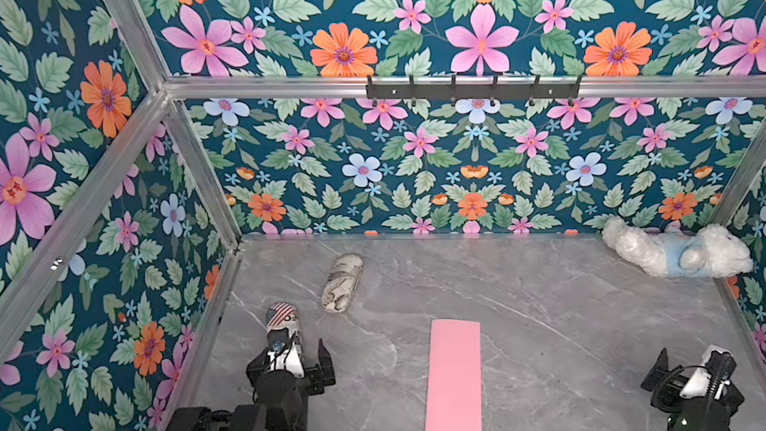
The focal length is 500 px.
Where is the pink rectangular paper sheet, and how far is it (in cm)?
(453, 426), 92.1 cm
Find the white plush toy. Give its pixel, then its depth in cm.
(709, 251), 107.3 cm
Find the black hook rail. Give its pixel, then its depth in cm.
(412, 92), 92.7 cm
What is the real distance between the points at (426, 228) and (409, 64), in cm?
41.5
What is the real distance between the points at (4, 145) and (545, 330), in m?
0.926
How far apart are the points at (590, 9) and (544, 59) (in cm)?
11.0
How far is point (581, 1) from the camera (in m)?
0.845
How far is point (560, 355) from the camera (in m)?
1.024
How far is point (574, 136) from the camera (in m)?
1.059
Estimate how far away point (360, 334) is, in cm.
105.5
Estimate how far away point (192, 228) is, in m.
1.102
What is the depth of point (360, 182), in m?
1.136
